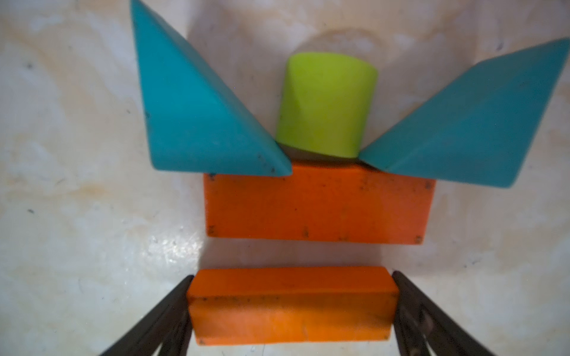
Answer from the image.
(1) Needed: the hand-frame displacement taking the fingertips to the lime cylinder at (324, 104).
(A) 0.013 metres right, 0.078 metres down, 0.009 metres forward
(B) 0.013 metres right, 0.078 metres up, 0.009 metres forward
Solution: B
(2) What is the fingertip distance to the orange block at (289, 307)? Use meters.
Solution: 0.011 metres
